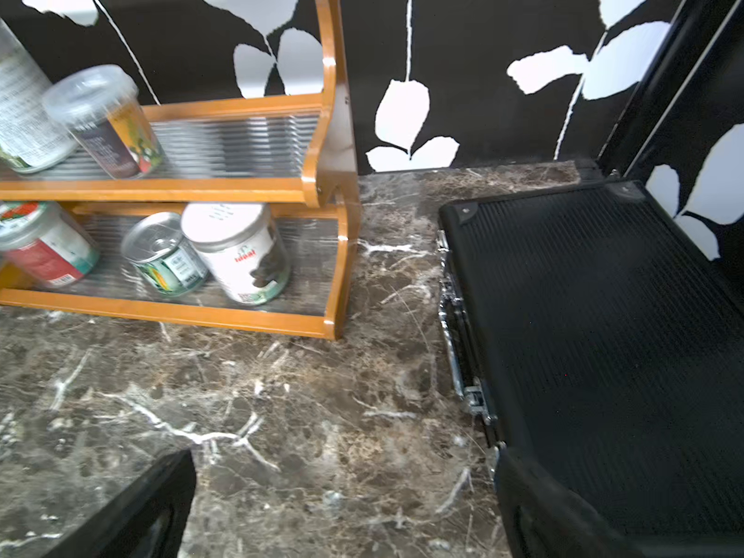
| fingertip advance needed to reach the tin can @ column 156, row 249 | 26 cm |
| left/right shift for the ribbed black case @ column 631, row 368 | right: 21 cm |
| L/R offset from the jaws to the tin can @ column 156, row 249 | left: 21 cm |
| fingertip advance needed to reach the ribbed black case @ column 631, row 368 | 12 cm |
